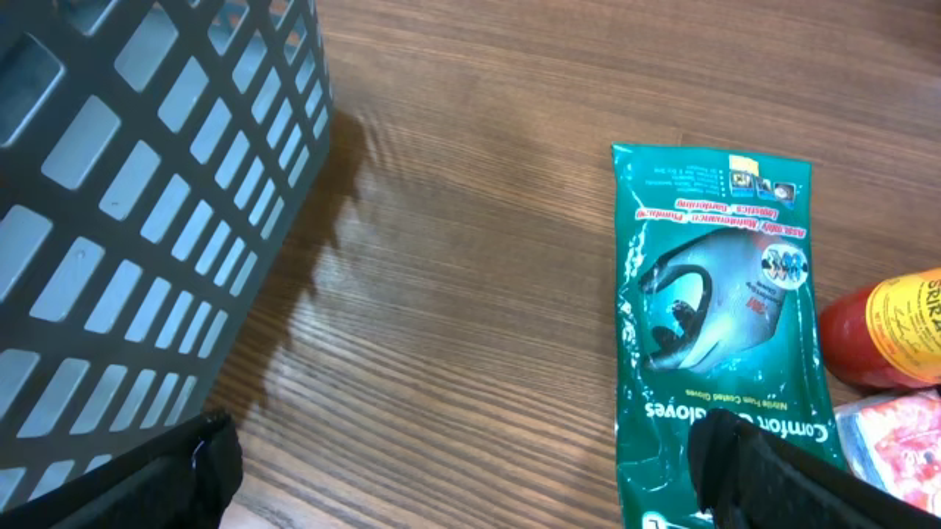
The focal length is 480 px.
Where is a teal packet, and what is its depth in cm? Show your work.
Position in the image: (716, 313)
Edge pixels: (618, 336), (816, 334)
Size in the image = √((816 − 618)² + (336 − 334)²) = 198 px
Actual size ≈ 12.4 cm
Distance = focal length × actual size / size in the image = 480 × 12.4 / 198 = 30.1 cm
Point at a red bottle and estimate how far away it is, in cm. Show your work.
Position in the image: (879, 325)
Edge pixels: (879, 284), (879, 387)
Size in the image = 387 − 284 = 103 px
Actual size ≈ 6.1 cm
Distance = focal length × actual size / size in the image = 480 × 6.1 / 103 = 28.4 cm
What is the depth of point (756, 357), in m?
0.290
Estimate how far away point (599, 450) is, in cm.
28.7
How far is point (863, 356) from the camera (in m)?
0.274
